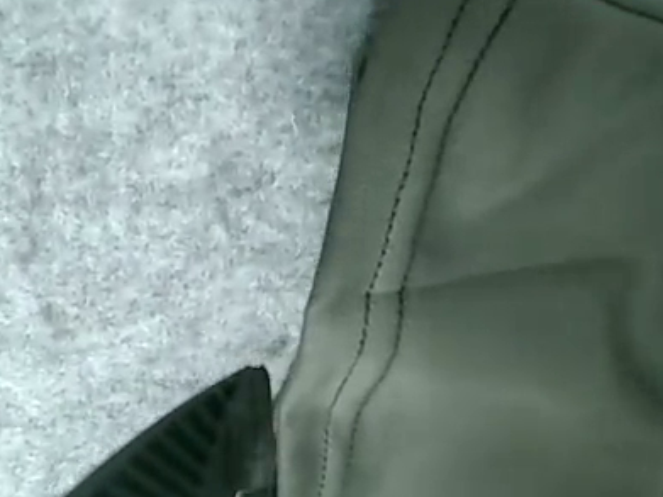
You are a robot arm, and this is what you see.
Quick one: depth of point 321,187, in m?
0.161
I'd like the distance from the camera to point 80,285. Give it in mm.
171
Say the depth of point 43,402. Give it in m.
0.190
